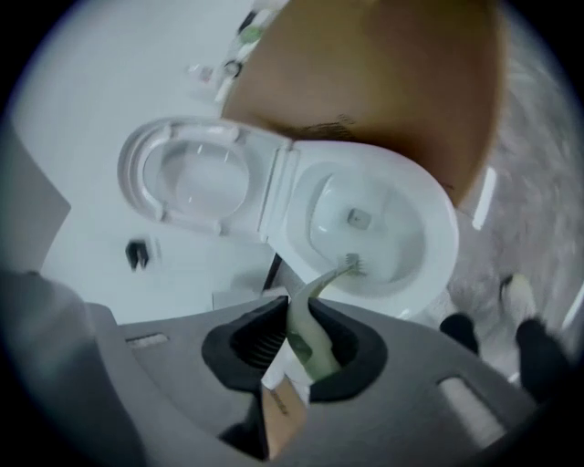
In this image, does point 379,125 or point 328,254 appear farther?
point 328,254

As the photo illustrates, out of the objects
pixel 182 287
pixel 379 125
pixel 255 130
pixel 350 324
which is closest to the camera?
pixel 350 324

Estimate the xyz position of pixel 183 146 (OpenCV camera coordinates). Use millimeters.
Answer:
(-349, -262, 326)

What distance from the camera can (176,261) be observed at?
2.479 ft

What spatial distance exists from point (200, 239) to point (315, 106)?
2.988 feet

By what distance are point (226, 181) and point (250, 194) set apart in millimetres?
105

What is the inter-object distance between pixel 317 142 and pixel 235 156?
0.251 metres

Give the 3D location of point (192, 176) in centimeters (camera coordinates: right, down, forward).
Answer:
(-34.2, -17.7, 38.2)

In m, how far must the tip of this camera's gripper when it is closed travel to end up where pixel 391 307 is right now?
0.206

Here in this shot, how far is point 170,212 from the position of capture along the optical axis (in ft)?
1.116

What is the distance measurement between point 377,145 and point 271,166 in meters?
0.316

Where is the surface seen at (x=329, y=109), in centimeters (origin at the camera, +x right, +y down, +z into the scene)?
(6.5, -22.3, 20.6)

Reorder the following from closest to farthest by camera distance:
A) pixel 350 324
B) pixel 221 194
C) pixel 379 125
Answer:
pixel 350 324 → pixel 379 125 → pixel 221 194

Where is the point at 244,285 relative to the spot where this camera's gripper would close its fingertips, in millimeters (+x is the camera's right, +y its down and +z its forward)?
(-464, 470, 1081)

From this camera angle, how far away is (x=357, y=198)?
46.3cm

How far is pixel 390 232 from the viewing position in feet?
1.273

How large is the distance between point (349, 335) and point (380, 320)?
0.077ft

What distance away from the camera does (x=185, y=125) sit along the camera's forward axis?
27.0 centimetres

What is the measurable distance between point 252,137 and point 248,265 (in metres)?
0.980

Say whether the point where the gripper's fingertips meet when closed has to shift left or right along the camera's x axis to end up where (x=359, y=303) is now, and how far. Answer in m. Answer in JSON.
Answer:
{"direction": "right", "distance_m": 0.132}

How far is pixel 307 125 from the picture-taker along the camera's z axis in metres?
0.310

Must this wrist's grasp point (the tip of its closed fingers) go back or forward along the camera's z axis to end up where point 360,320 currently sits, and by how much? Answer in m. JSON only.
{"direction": "back", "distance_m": 0.037}

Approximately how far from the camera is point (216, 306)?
786 millimetres

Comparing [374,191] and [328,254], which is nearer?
[374,191]

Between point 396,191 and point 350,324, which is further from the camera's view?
point 396,191

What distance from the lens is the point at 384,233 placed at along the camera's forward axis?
41.7 cm

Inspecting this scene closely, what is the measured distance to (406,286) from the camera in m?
0.179
